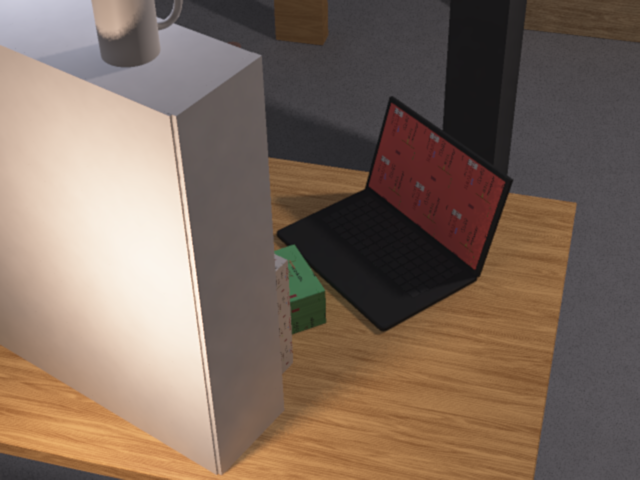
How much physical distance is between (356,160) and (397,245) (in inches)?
60.11

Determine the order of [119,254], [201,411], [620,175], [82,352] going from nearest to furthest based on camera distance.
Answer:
[119,254]
[201,411]
[82,352]
[620,175]

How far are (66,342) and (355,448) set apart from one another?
46.3 centimetres

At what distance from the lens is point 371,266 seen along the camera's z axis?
1.936 metres

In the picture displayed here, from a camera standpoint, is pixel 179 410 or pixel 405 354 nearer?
pixel 179 410

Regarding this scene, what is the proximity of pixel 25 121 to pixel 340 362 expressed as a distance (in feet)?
2.161

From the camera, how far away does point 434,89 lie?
3777 mm

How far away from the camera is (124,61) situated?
127.9 centimetres

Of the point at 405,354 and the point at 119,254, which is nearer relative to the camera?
the point at 119,254

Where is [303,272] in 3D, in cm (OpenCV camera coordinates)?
(-2.7, 5.4, 183.3)

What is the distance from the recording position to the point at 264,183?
1409 mm

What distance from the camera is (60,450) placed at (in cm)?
165.7

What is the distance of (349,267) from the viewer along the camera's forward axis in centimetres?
193.5

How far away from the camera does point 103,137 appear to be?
1.306 meters

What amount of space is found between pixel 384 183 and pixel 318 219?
14.2cm

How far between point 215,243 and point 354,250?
632mm

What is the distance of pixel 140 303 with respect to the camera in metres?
1.471

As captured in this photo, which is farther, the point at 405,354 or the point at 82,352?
the point at 405,354

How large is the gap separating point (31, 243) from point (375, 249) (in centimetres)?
64.8

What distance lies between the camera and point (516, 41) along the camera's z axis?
2.807 meters

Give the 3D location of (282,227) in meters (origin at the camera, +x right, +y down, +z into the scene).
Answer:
(-0.069, -0.023, 2.040)

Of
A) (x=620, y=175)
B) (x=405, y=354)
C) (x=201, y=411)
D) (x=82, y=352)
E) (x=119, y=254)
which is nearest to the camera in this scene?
(x=119, y=254)

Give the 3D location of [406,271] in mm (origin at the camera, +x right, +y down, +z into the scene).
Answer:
(150, 55, 1923)
